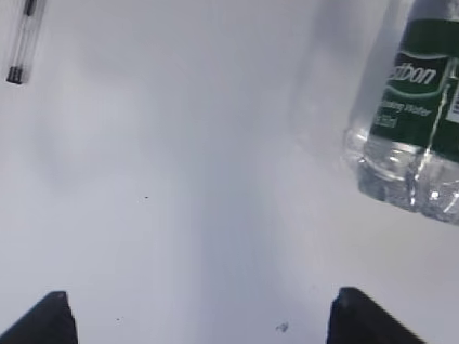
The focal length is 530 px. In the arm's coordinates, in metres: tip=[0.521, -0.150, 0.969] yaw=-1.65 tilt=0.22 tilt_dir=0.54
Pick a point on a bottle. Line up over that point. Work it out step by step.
Bottle: at (429, 157)
Going straight down, the gripper lands at: (233, 161)
Offset right in the picture ≈ 0.085 m
Offset up in the picture ≈ 0.014 m
Picture right, in the arm's axes = (cos(yaw), sin(yaw)) = (cos(-1.65), sin(-1.65)) = (-0.079, -0.997)
Picture up, in the arm's axes = (-sin(yaw), cos(yaw)) = (0.997, -0.079)
Move = offset right × picture right + offset up × picture up = 0.085 × (-0.079, -0.997) + 0.014 × (0.997, -0.079) = (0.007, -0.086) m
New position = tip + move = (0.521, -0.150) + (0.007, -0.086) = (0.528, -0.236) m
Distance to move = √(0.007² + (-0.086)²) = 0.086 m
Already lined up (within 0.02 m)? 0.086 ≥ 0.02, so no
